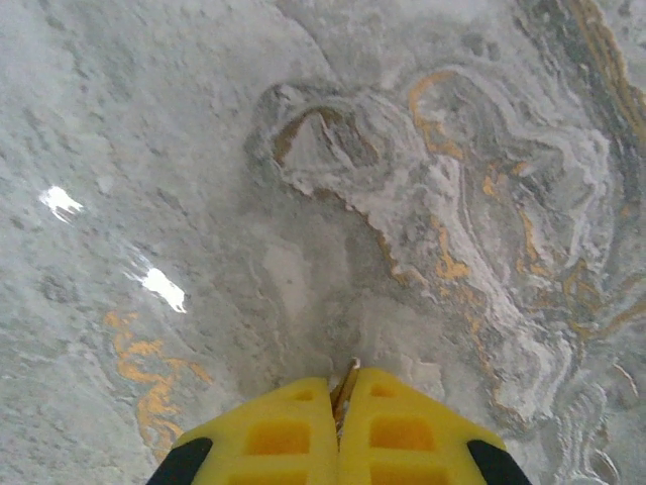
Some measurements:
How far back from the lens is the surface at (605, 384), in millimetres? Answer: 101
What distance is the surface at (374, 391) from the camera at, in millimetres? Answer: 79
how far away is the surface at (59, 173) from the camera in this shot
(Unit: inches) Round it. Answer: 3
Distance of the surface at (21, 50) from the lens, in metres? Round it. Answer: 0.07
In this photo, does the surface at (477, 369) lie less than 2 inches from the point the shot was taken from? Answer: no
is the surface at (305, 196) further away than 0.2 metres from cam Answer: no
